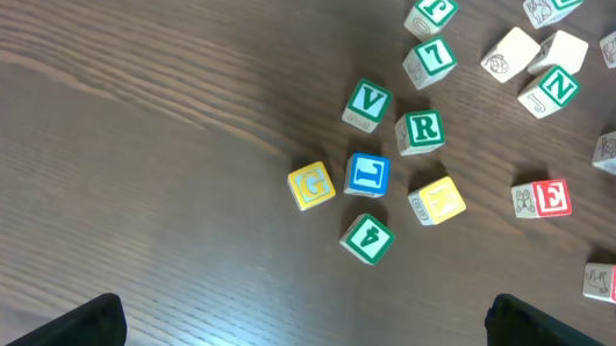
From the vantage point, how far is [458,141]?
1.143 feet

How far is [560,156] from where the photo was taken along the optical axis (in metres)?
0.35

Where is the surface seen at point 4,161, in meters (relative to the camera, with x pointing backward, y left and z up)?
(-0.320, 0.264, 0.010)

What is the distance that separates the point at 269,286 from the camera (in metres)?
0.32

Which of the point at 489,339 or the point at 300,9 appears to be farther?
the point at 300,9

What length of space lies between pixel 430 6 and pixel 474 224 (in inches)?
7.74

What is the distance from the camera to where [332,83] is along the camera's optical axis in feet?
1.15

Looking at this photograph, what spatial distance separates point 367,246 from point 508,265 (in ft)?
0.45

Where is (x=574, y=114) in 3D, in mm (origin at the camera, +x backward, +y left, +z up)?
(-360, -253, 56)

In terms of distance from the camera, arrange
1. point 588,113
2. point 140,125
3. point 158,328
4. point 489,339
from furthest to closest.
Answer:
point 588,113
point 140,125
point 158,328
point 489,339

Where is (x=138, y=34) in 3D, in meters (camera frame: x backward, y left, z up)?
(-0.347, 0.156, 0.128)

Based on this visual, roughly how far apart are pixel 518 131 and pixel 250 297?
286 mm

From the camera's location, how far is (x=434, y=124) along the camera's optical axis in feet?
1.04

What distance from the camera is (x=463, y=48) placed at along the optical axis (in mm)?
364

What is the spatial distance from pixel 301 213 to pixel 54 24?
28.6cm

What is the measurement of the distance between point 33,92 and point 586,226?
0.51 m

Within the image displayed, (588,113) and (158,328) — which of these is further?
(588,113)

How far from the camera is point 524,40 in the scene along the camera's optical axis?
1.097 feet

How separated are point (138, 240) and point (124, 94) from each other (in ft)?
0.43

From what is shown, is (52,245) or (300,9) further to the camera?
(300,9)

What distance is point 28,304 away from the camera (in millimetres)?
302

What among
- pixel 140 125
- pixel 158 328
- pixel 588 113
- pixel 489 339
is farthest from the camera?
pixel 588 113

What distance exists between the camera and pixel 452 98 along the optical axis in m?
0.35
